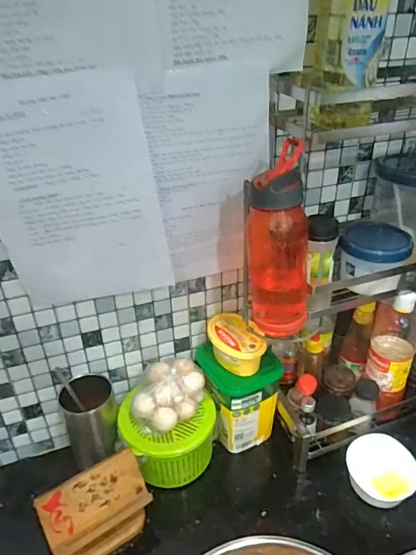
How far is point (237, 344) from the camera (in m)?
0.684
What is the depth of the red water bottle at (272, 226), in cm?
56.2
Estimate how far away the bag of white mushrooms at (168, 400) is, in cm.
69.4
